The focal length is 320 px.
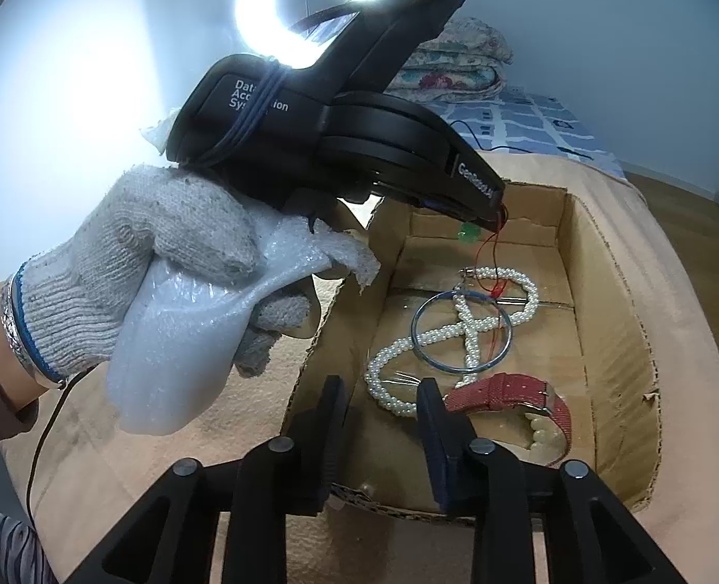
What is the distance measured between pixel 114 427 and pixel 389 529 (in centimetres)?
24.8

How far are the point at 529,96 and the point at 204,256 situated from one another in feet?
4.967

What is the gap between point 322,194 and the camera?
4.41 inches

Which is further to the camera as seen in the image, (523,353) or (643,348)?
(523,353)

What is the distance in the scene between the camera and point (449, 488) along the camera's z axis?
6.6cm

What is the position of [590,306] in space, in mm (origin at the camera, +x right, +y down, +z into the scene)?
(166, 9, 189)

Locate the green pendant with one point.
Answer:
[470,234]

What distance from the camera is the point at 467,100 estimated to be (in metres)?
0.923

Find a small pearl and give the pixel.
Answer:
[366, 486]

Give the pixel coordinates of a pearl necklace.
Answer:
(457, 329)

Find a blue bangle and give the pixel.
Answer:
(428, 355)

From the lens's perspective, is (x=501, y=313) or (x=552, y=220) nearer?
(x=501, y=313)

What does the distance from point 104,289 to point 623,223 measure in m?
0.480

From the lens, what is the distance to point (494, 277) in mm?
247

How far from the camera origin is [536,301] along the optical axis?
0.217 metres

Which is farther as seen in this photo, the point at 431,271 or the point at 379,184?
the point at 431,271

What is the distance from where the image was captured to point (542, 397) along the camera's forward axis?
0.377ft

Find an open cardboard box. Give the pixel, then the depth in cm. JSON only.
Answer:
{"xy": [608, 303], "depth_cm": 16.3}

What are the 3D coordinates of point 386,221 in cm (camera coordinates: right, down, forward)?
(2.2, -5.8, 26.0)

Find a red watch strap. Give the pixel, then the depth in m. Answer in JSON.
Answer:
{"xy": [509, 392], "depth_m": 0.120}

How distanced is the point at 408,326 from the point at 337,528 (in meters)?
0.147

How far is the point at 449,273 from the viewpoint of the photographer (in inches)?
10.47

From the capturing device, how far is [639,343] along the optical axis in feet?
0.401
